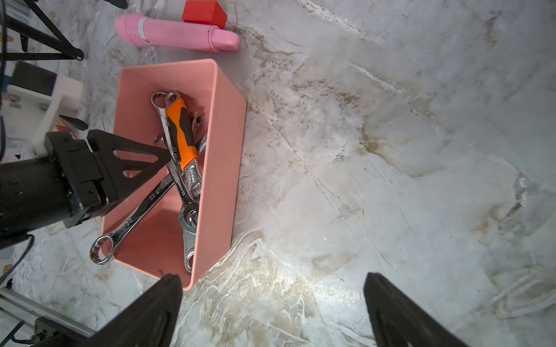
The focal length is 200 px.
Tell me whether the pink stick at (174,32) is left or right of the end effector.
Left.
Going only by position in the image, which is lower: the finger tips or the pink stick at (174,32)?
The finger tips.
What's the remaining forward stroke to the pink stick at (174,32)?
0.289 m.
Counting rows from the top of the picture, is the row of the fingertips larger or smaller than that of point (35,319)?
Smaller.
